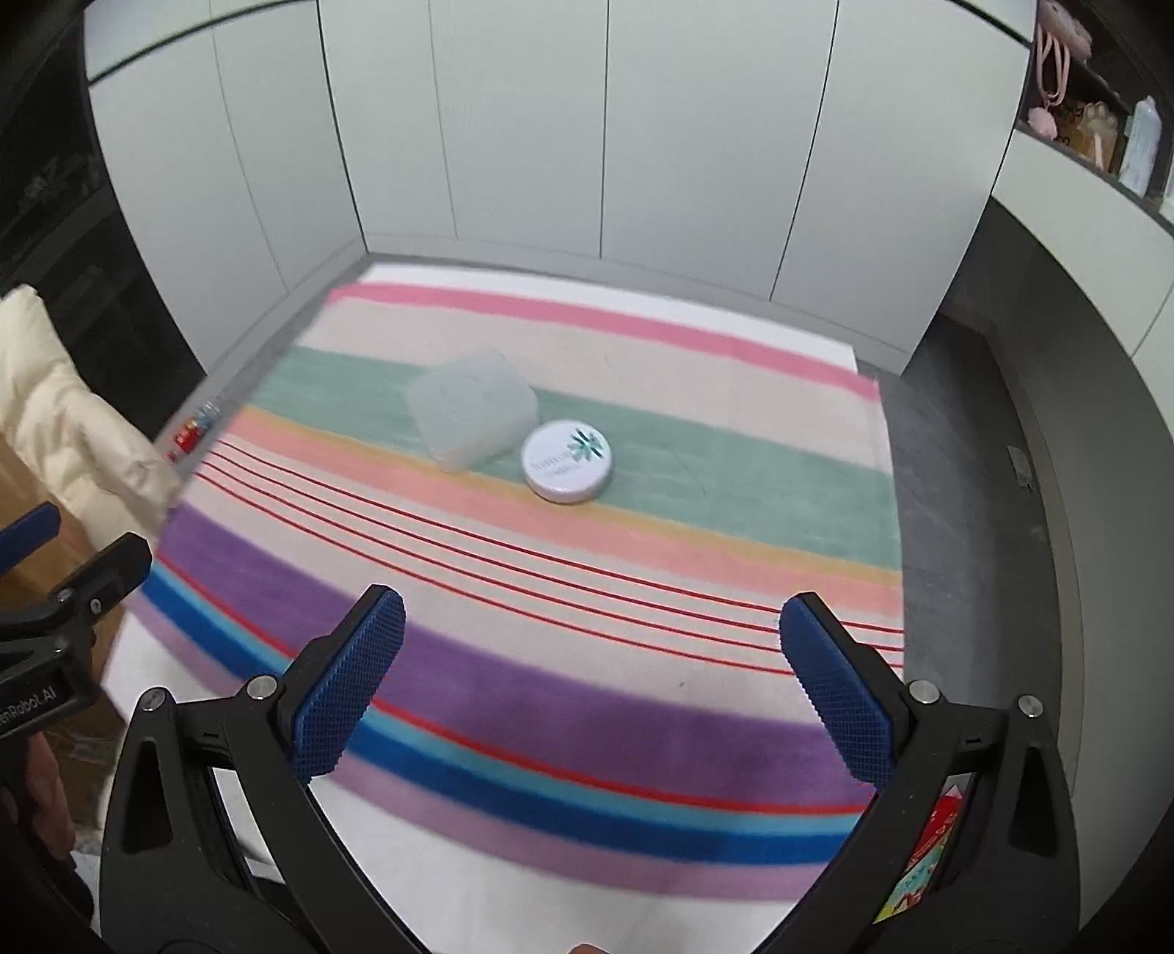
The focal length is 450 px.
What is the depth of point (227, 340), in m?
0.961
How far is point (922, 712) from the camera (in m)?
0.054
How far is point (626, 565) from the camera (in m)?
0.260
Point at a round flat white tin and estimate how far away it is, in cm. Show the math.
Pixel: (566, 461)
Edges: (520, 462), (613, 462)
Apparent size = 613 − 520 = 93 px
Physical size ≈ 5.8 cm
Depth = focal length × physical size / apparent size = 450 × 5.8 / 93 = 28.1 cm
